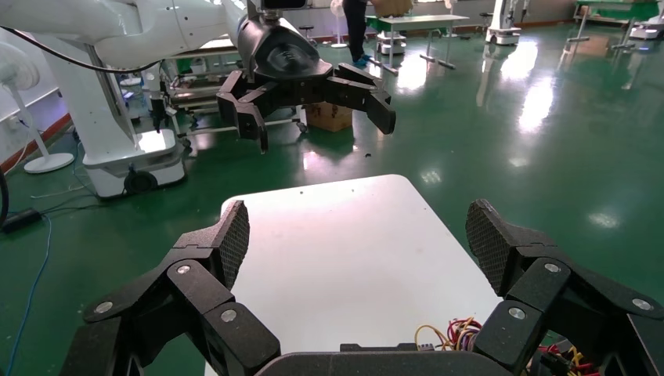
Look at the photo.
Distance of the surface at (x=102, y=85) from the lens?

2.0 m.

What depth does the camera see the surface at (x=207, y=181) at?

2.5 m.

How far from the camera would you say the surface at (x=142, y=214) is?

2.1 m.

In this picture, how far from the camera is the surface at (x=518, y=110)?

3.5 m.

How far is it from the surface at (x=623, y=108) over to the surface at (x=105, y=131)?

4.6 m.

